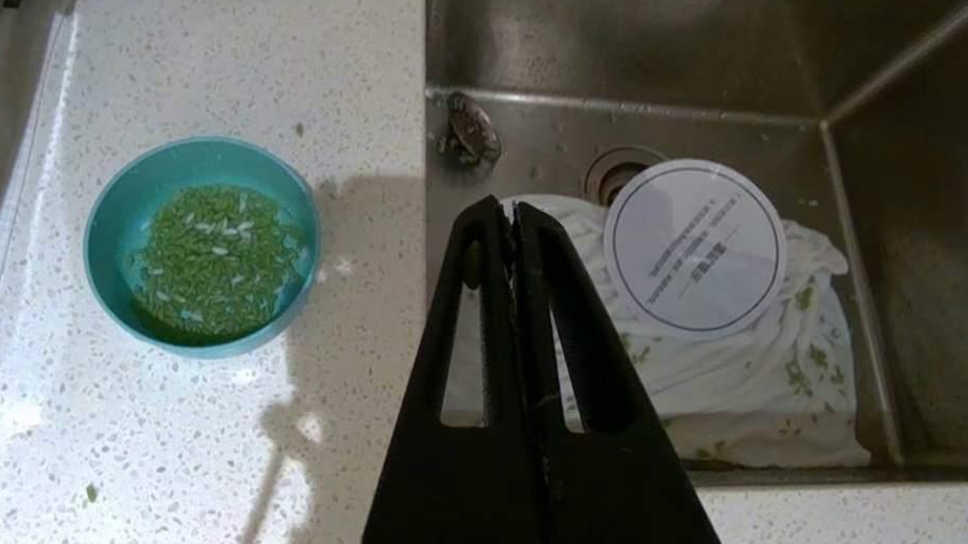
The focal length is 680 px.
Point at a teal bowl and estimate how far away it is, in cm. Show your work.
Location: (201, 161)
Endpoints: (92, 208), (312, 282)
Size in pixels = √((312 − 92)² + (282 − 208)²) = 232 px
True size ≈ 11.6 cm
Distance from the camera = focal length × true size / size in pixels = 680 × 11.6 / 232 = 34.0 cm
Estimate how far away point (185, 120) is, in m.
0.410
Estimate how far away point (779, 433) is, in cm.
62.4
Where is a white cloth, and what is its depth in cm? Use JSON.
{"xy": [751, 390], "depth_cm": 64.1}
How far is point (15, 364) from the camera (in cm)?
34.9
